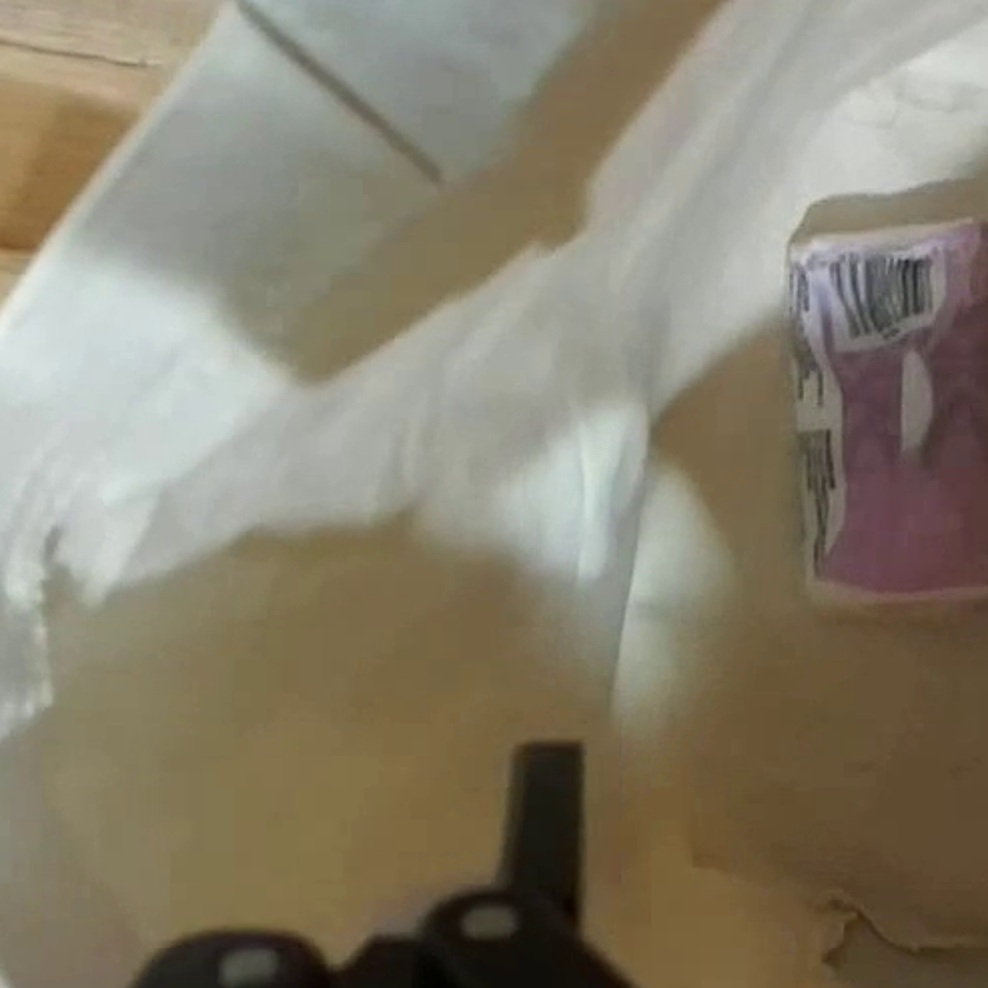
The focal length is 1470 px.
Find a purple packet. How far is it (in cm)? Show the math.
Pixel: (890, 287)
Edge pixels: (890, 232), (906, 606)
Apparent span = √((906 - 890)² + (606 - 232)²) = 374 px
Real span ≈ 11.0 cm
Distance = focal length × real span / apparent span = 1470 × 11.0 / 374 = 43.2 cm
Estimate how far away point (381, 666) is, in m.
0.286
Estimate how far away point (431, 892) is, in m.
0.300
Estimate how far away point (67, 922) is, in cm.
17.6
